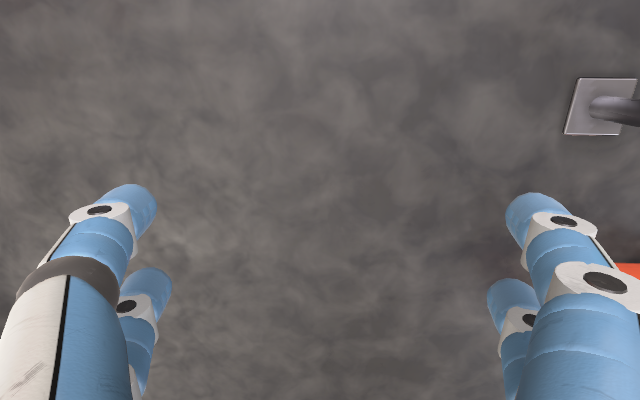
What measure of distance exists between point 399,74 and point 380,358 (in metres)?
0.332

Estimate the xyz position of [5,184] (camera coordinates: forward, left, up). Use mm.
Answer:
(354, 332, 16)

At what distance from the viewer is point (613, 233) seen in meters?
0.344

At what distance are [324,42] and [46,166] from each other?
1.008 ft

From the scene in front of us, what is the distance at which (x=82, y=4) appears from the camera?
0.947 ft

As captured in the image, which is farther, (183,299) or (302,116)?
(183,299)

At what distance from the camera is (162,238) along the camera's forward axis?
0.370m

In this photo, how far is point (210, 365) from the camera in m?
0.436

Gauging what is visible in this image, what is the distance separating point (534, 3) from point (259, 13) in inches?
8.92

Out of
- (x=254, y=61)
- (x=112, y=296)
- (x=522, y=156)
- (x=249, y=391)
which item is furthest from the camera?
(x=249, y=391)

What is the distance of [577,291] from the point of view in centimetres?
6.7

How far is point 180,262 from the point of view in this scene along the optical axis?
38.0 centimetres

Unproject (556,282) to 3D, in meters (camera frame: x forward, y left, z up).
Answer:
(0.072, -0.051, -0.018)

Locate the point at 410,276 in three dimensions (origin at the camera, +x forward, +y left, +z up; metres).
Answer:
(0.374, -0.101, -0.085)

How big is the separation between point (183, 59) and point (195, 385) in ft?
1.333

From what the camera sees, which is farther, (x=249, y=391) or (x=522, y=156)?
(x=249, y=391)

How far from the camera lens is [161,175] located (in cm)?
34.3

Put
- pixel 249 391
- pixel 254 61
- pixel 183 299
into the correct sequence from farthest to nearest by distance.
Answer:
1. pixel 249 391
2. pixel 183 299
3. pixel 254 61

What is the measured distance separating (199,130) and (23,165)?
0.631ft

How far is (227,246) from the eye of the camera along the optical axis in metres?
0.370

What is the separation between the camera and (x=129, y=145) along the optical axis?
0.333 meters

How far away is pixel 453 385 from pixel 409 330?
0.108m

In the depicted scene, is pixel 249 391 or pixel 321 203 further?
pixel 249 391
